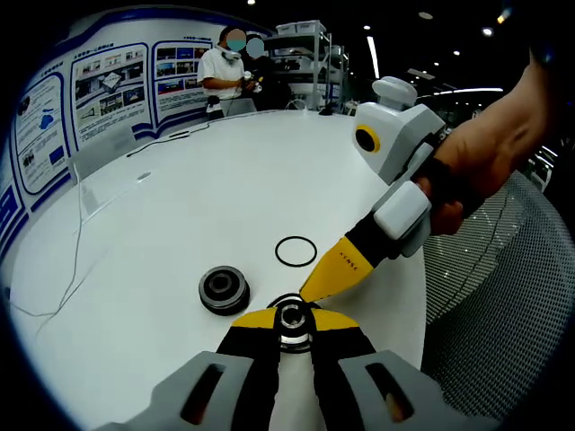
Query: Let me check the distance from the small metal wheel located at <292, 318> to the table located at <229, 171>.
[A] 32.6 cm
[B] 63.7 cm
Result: [A] 32.6 cm
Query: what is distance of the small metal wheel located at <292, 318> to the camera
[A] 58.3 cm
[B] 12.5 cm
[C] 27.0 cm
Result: [B] 12.5 cm
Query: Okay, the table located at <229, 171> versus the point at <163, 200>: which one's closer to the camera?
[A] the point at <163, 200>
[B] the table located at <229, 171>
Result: [A] the point at <163, 200>
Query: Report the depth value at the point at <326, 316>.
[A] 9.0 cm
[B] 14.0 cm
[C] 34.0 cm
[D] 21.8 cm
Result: [A] 9.0 cm
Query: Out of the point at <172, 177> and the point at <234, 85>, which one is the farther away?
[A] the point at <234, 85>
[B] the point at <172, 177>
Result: [A] the point at <234, 85>
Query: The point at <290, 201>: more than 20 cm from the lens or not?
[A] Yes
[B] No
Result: [A] Yes
